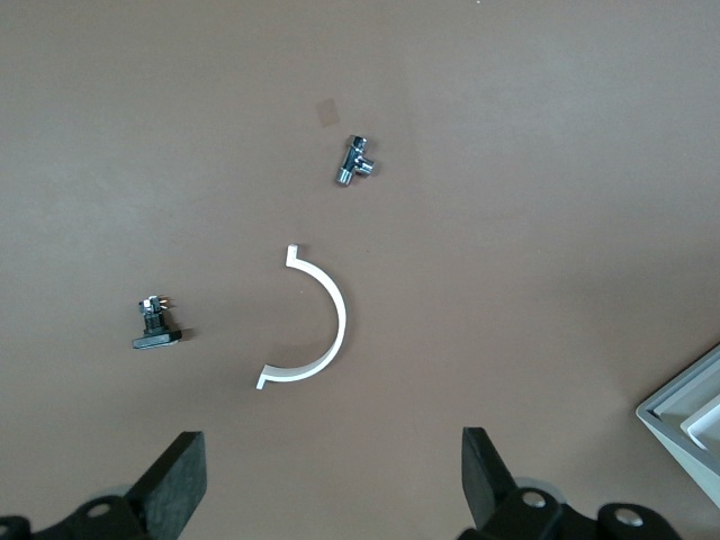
[INFO] the metal fitting at pixel (357, 161) offset from gripper (L/R) (centimetres): 0.2 right
[INFO] Own-frame vertical end effector shift toward the metal fitting at pixel (357, 161): up
[INFO] axial distance tip to the metal fitting at pixel (357, 161) (centimetres): 37.4
